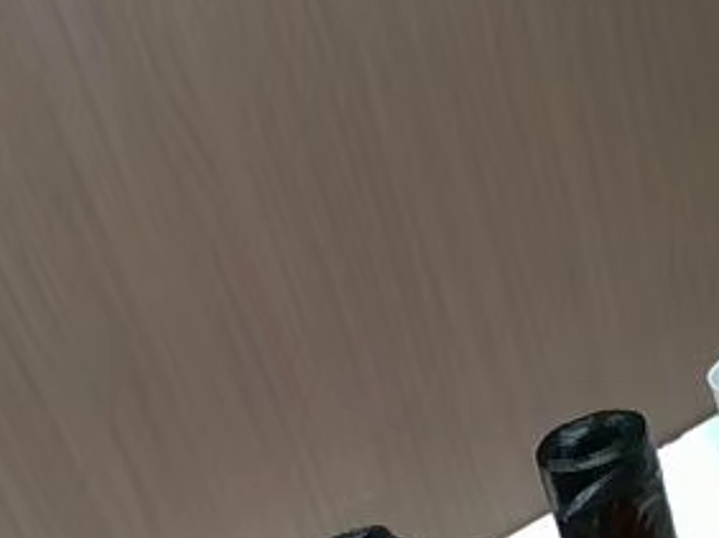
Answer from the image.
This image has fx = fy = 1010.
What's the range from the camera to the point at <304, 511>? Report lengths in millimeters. 587
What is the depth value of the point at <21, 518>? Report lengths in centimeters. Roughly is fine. 52
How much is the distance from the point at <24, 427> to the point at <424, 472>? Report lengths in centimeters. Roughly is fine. 24
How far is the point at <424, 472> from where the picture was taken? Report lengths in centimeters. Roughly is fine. 62
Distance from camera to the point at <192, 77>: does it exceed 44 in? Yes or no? No
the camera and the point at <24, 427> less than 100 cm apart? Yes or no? Yes
